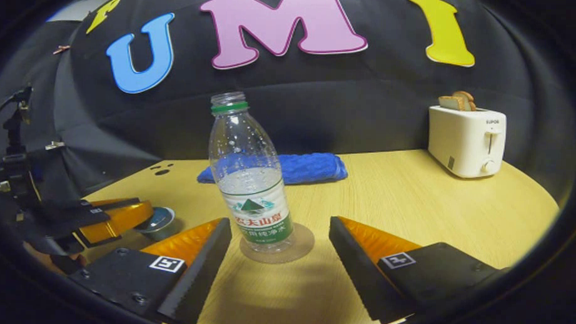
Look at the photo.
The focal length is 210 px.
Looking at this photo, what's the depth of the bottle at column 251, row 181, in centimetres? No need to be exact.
19cm
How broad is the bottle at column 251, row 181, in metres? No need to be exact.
0.07m
